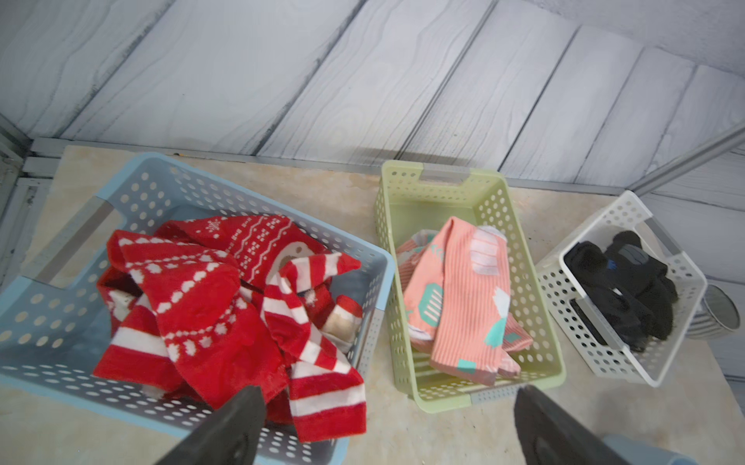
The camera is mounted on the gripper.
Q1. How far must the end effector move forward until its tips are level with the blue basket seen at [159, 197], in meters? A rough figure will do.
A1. 0.23

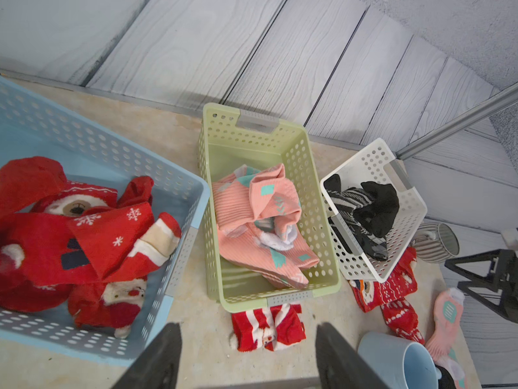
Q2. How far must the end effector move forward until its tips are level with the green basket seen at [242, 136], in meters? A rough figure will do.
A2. 0.36

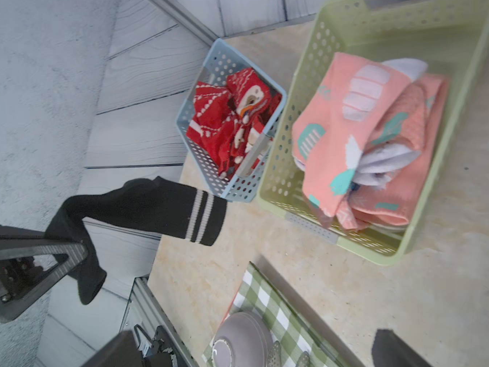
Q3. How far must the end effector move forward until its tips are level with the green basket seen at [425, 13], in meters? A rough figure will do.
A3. 0.30

